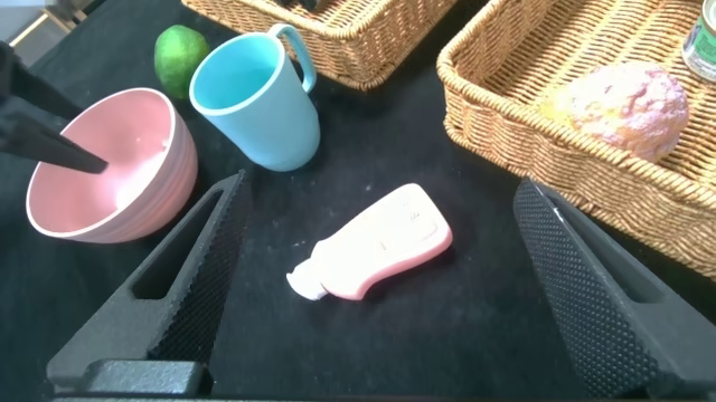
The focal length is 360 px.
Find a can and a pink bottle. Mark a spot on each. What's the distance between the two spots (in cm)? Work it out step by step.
Can: pixel (691, 51), depth ≈ 25.0 cm
Pink bottle: pixel (398, 233), depth ≈ 24.4 cm
Gap across the image ≈ 24.0 cm
Depth gap = 25.0 - 24.4 = 0.6 cm
Total distance = √(gap across the image² + depth gap²) = √(24.0² + 0.6²) = 24.0 cm
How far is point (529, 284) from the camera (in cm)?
23.0
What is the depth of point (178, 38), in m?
0.39
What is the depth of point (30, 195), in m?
0.31
